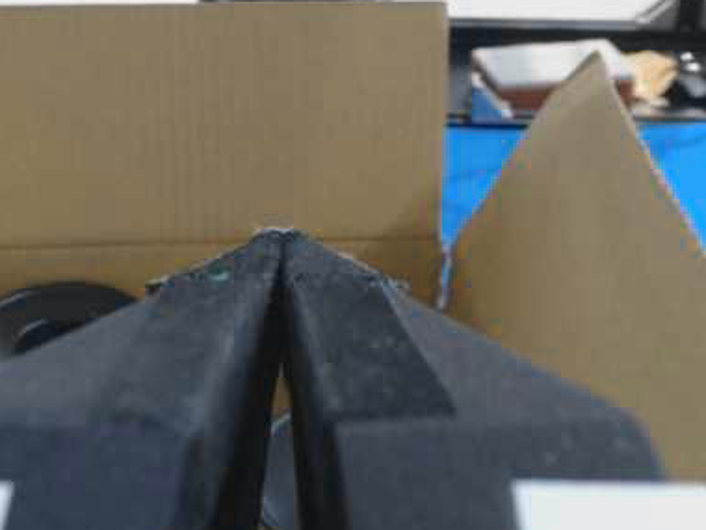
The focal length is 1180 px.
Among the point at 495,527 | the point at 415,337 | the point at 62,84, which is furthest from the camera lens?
the point at 62,84

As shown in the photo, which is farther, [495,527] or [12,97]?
[12,97]

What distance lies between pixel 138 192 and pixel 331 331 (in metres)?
0.381

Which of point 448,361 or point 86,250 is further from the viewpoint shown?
point 86,250

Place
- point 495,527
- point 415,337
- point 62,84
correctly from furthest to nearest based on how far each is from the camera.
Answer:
point 62,84
point 415,337
point 495,527

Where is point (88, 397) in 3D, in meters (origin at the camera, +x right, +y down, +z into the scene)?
(-0.019, 0.009, 0.082)

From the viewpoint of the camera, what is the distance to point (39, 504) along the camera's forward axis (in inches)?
2.73

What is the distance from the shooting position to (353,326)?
106 millimetres

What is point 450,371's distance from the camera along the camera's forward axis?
0.305 feet

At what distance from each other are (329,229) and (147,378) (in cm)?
40.2

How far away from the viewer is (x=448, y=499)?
72 millimetres

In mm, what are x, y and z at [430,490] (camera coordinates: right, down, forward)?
(5, 14, 73)

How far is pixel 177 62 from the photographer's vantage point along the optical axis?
45.1 centimetres

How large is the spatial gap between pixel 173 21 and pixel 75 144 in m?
0.064

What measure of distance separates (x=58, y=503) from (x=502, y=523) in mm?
26

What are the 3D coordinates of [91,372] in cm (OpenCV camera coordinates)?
(-2.0, 0.8, 8.9)

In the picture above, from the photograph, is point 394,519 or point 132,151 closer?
point 394,519

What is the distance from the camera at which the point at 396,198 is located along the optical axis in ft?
1.597

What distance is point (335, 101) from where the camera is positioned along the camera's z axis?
0.464 m

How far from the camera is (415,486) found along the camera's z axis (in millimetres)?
73

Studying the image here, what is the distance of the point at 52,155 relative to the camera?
1.524 ft

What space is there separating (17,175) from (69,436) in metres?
0.412
